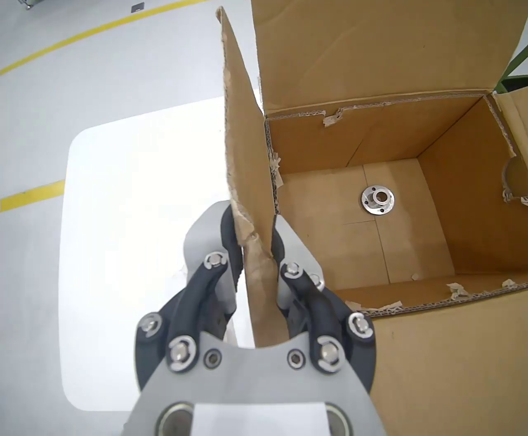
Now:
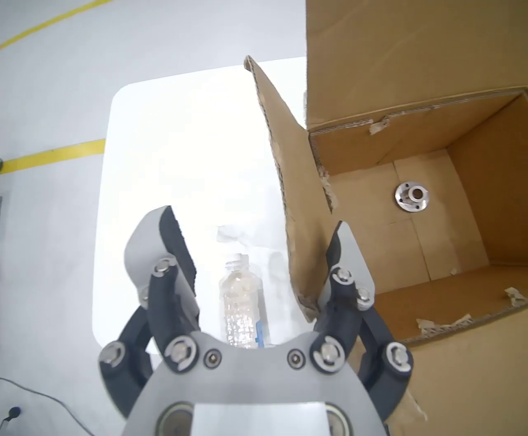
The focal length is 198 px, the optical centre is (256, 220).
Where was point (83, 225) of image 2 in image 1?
[58, 267]
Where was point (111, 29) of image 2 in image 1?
[79, 67]
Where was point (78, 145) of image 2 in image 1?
[51, 185]
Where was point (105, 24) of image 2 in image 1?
[73, 63]
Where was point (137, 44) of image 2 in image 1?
[105, 81]
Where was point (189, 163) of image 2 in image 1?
[150, 204]
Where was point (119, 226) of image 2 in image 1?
[81, 276]
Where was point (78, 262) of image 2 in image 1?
[55, 307]
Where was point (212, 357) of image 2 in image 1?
on the gripper
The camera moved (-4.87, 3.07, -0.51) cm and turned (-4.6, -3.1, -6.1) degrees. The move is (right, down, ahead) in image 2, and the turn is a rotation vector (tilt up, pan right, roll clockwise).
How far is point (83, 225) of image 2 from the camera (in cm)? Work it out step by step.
In image 1: (58, 267)
Lens distortion: too large to triangulate
Depth by eye ≈ 106.6 cm
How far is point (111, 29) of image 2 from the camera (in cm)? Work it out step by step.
In image 1: (79, 67)
Lens distortion: too large to triangulate
Depth by eye ≈ 131.8 cm
